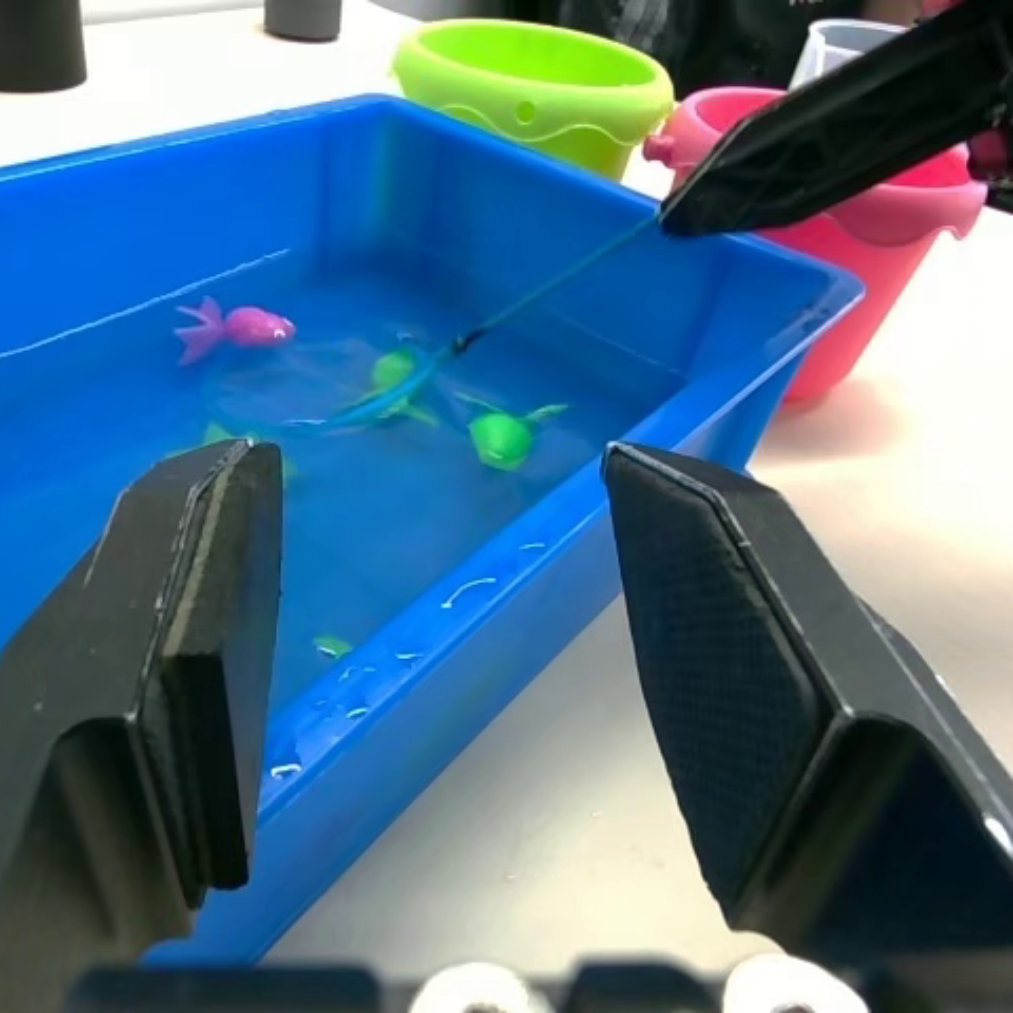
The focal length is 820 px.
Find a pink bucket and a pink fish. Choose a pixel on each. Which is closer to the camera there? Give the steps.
Pink bucket: at (940, 205), depth ≈ 24.5 cm
Pink fish: at (252, 328), depth ≈ 28.9 cm
Comparison: 24.5 < 28.9
Closer: pink bucket
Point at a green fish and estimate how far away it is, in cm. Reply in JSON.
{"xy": [505, 437], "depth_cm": 26.0}
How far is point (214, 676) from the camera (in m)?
0.06
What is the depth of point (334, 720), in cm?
11.7
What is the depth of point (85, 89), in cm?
52.9
